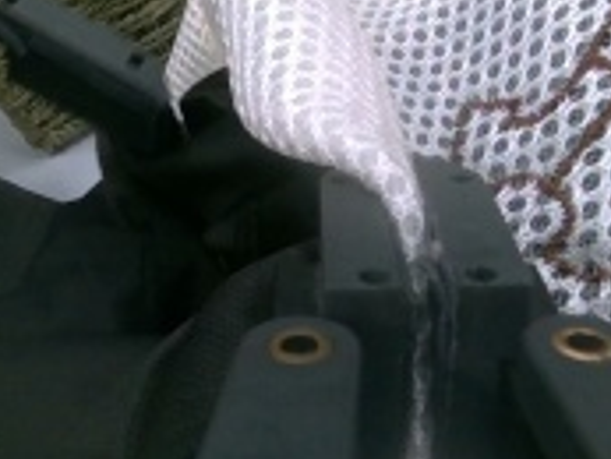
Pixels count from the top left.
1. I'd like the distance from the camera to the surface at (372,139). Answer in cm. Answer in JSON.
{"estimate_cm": 10.1}
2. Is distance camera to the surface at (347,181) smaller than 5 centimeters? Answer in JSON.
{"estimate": false}
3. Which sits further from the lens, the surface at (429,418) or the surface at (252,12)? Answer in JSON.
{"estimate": "surface at (252,12)"}
